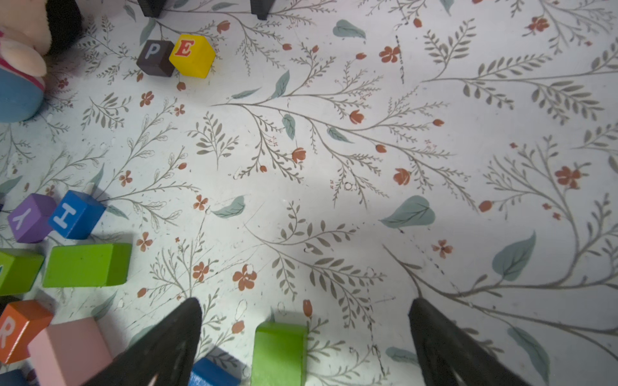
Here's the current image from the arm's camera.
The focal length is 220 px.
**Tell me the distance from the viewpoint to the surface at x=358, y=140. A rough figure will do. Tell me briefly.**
The surface at x=358, y=140 sits about 17 centimetres away.

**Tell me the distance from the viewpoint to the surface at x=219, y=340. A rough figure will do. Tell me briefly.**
The surface at x=219, y=340 sits about 15 centimetres away.

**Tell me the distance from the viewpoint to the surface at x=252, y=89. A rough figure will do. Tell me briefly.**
The surface at x=252, y=89 sits about 20 centimetres away.

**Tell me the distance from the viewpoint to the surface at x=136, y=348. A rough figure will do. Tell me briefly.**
The surface at x=136, y=348 sits about 7 centimetres away.

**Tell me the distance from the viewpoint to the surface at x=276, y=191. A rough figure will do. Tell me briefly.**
The surface at x=276, y=191 sits about 17 centimetres away.

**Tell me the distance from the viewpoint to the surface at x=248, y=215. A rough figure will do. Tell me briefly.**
The surface at x=248, y=215 sits about 17 centimetres away.

